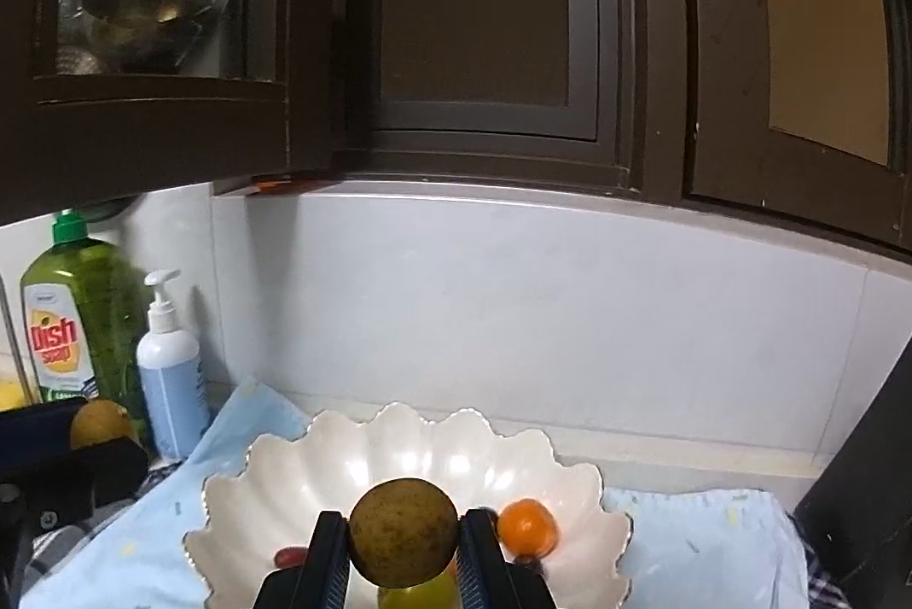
Query: Plotting raw top-origin pixel (x, y) centers on a standard y-up chart, which point sits nearer the chart's top, the brown-yellow fruit located at (x=98, y=421) or the yellow-brown speckled fruit located at (x=402, y=521)?
Result: the yellow-brown speckled fruit
Query: Turn the image a quarter turn anticlockwise: which of the brown-yellow fruit located at (x=98, y=421) or the yellow-brown speckled fruit located at (x=402, y=521) is then nearer the left-hand edge?
Result: the brown-yellow fruit
Query: Of the two ends of the x-interval covering the yellow-brown speckled fruit located at (x=402, y=521) and the brown-yellow fruit located at (x=98, y=421), which, left or right, is set by the yellow-brown speckled fruit located at (x=402, y=521)?
Result: right
Query: To stop the brown-yellow fruit located at (x=98, y=421) from being pushed sideways into the yellow-brown speckled fruit located at (x=402, y=521), which side of the brown-yellow fruit located at (x=98, y=421) should a stopper go on, left or right, as the camera sees it?
Result: right
Query: After spinning the image a half circle, would the white scalloped bowl located at (x=264, y=510) lie left or right of centre?
Result: right
